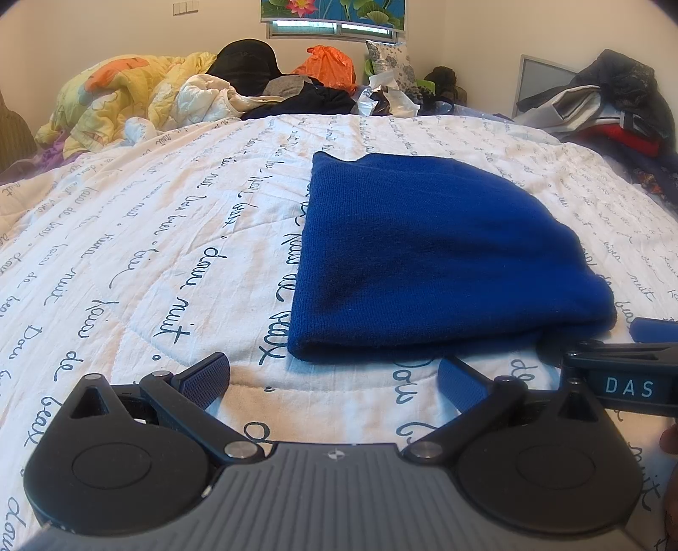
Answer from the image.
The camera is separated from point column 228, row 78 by 31.3 inches.
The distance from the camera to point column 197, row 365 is 4.5 inches.
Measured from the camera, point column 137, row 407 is 3.2 inches away.
